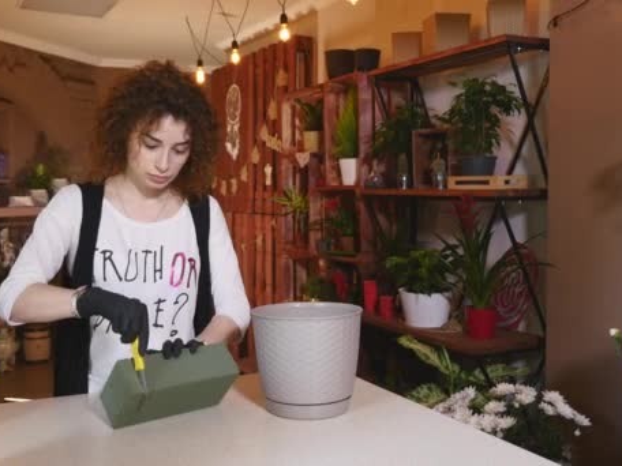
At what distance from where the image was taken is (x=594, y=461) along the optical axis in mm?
2285

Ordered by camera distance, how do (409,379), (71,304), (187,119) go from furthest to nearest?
(409,379) > (187,119) > (71,304)

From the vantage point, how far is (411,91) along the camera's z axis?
12.0ft

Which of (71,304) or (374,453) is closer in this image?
(374,453)

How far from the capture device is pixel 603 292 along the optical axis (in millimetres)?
2217

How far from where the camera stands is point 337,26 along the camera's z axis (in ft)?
14.9

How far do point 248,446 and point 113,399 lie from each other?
0.78 ft

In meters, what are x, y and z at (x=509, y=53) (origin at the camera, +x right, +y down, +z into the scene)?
(0.75, -0.67, 2.65)

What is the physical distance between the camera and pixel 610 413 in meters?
2.20

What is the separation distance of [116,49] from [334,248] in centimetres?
396

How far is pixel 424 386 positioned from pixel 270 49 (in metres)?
3.19

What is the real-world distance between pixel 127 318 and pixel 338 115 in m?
2.98

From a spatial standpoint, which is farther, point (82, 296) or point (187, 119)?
point (187, 119)

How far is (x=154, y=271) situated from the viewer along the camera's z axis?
1709 millimetres

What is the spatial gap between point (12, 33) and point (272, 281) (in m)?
3.15

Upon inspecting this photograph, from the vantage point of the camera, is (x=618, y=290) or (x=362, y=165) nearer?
(x=618, y=290)

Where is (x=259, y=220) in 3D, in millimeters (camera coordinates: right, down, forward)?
(-397, -101, 5464)

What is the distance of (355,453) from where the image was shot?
1.11 meters

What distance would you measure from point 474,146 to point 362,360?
1.37 metres

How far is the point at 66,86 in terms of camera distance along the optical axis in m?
6.81

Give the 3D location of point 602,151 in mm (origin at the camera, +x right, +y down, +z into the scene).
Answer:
(908, -253, 2195)

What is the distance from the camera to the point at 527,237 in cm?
296

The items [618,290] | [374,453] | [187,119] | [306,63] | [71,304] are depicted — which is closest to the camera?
[374,453]
